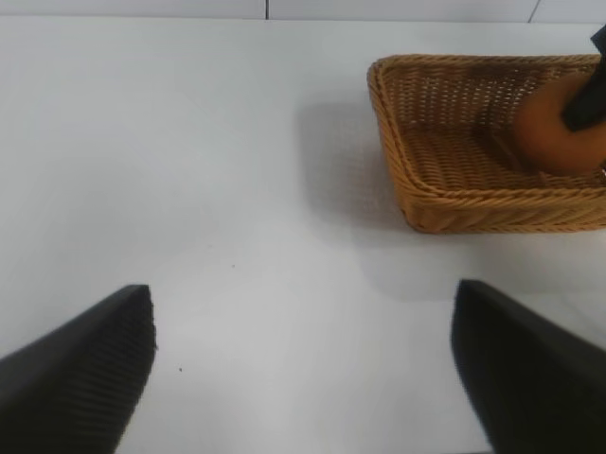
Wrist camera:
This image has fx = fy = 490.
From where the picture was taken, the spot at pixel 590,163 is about 17.0 inches away.
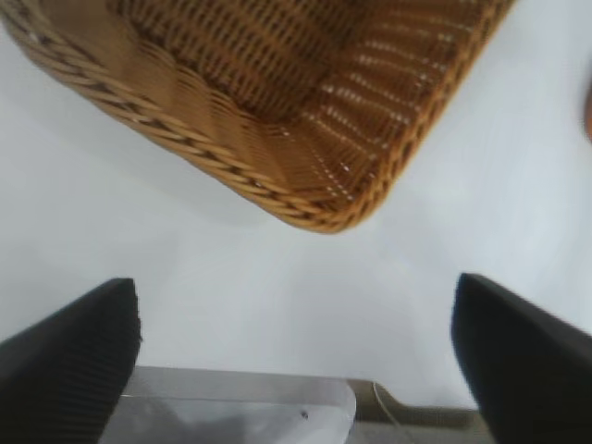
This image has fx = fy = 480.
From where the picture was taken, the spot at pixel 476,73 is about 13.9 inches away.
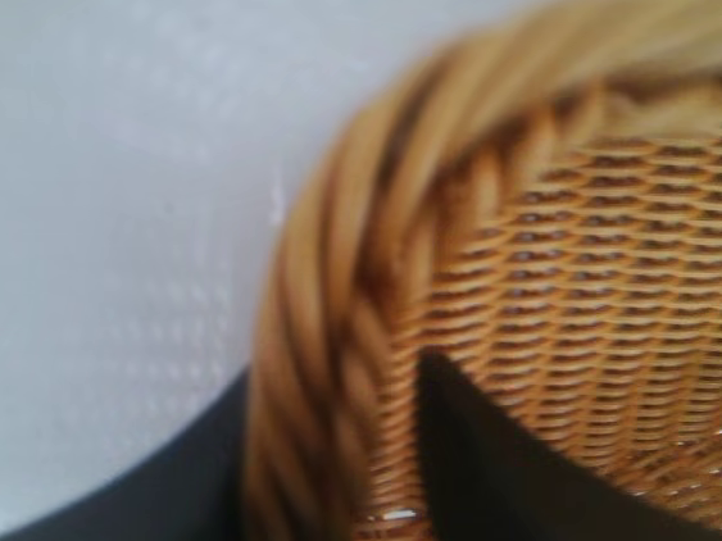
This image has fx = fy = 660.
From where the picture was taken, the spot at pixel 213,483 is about 3.0 inches away.
